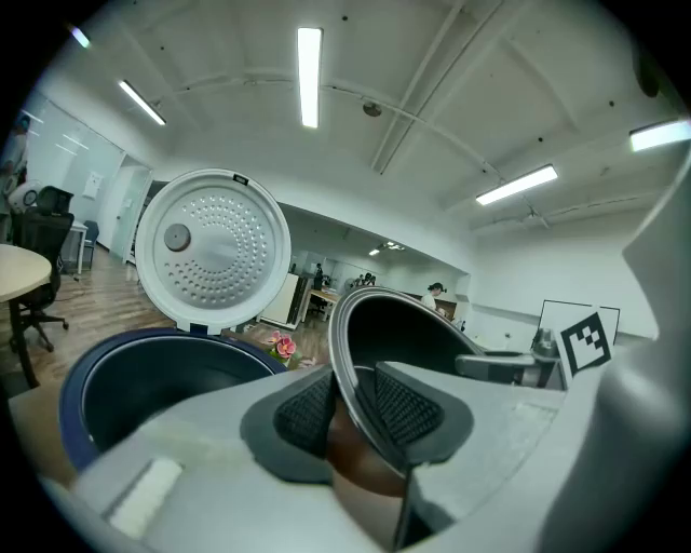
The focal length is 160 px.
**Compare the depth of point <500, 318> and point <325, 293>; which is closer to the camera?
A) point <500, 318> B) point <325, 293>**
A) point <500, 318>

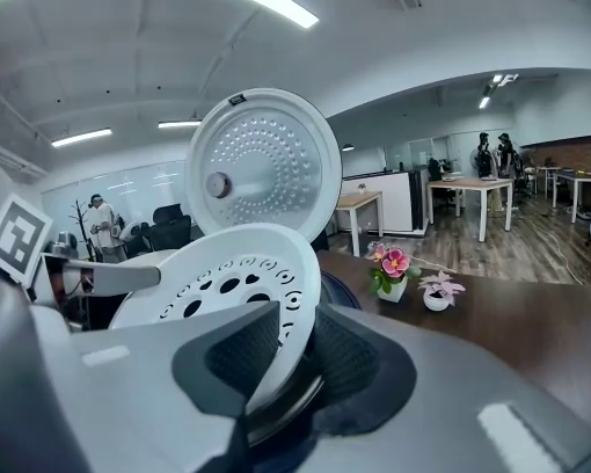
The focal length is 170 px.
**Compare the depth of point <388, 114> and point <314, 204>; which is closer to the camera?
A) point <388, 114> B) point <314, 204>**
B) point <314, 204>

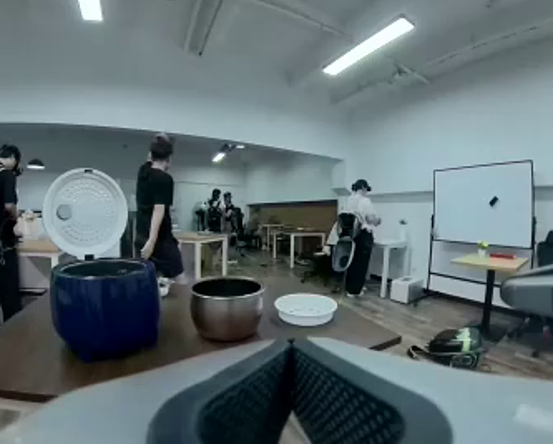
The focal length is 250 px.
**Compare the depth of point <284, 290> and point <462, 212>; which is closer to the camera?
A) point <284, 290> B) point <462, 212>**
A) point <284, 290>

